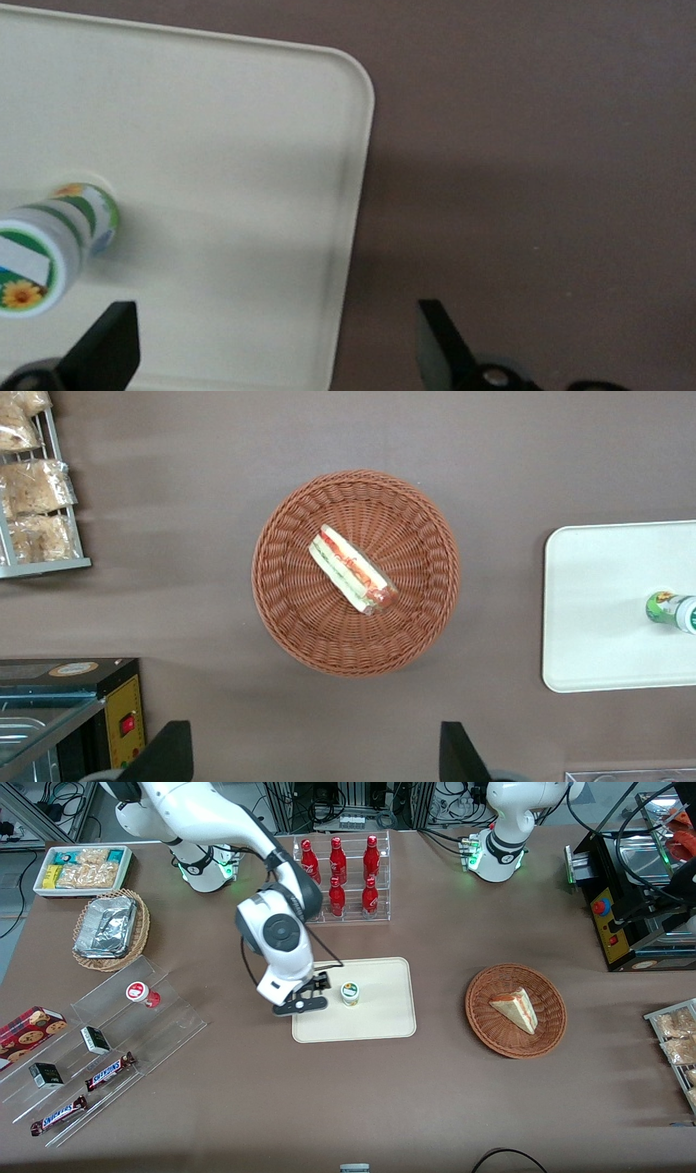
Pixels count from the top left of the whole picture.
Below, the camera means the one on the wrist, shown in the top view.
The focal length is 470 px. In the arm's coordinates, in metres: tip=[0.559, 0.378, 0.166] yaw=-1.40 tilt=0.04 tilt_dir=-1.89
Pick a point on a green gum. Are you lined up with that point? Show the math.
Green gum: pixel (33, 245)
Spot straight below the gripper: (286, 181)
Error right in the picture ≈ -0.129 m
Error up in the picture ≈ -0.010 m
Picture right, in the arm's axes = (cos(yaw), sin(yaw)) = (cos(-1.40), sin(-1.40)) = (0.170, -0.985)
Picture up, in the arm's axes = (-sin(yaw), cos(yaw)) = (0.985, 0.170)
Move = error right * picture right + error up * picture up = -0.129 * (0.170, -0.985) + (-0.010) * (0.985, 0.170) = (-0.032, 0.125) m
New position = tip + move = (0.559, 0.378) + (-0.032, 0.125) = (0.527, 0.503) m
Distance to move = sqrt((-0.032)^2 + 0.125^2) = 0.129 m
Lined up (within 0.02 m)? 0.129 >= 0.02, so no
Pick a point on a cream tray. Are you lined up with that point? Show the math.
Cream tray: pixel (219, 154)
Spot straight below the gripper: (286, 181)
Error right in the picture ≈ -0.044 m
Error up in the picture ≈ 0.020 m
Picture right, in the arm's axes = (cos(yaw), sin(yaw)) = (cos(-1.40), sin(-1.40)) = (0.170, -0.985)
Picture up, in the arm's axes = (-sin(yaw), cos(yaw)) = (0.985, 0.170)
Move = error right * picture right + error up * picture up = -0.044 * (0.170, -0.985) + 0.020 * (0.985, 0.170) = (0.012, 0.047) m
New position = tip + move = (0.559, 0.378) + (0.012, 0.047) = (0.571, 0.425) m
Distance to move = sqrt(0.012^2 + 0.047^2) = 0.049 m
Lined up (within 0.02 m)? 0.049 >= 0.02, so no
